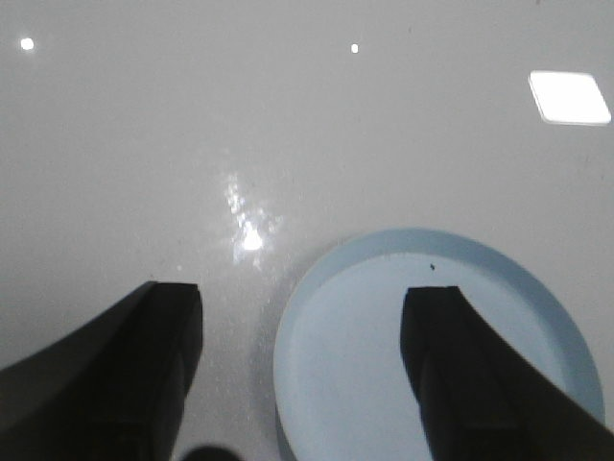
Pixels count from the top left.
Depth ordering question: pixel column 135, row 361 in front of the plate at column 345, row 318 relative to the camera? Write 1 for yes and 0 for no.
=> 1
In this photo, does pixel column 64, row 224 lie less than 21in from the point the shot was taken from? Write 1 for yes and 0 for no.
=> 1
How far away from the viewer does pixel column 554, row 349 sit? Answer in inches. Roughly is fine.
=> approximately 12in
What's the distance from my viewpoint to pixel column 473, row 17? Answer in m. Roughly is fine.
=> approximately 0.50m
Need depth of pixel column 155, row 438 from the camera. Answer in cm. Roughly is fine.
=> approximately 8cm
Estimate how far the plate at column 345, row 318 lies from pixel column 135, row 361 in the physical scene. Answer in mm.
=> approximately 229mm
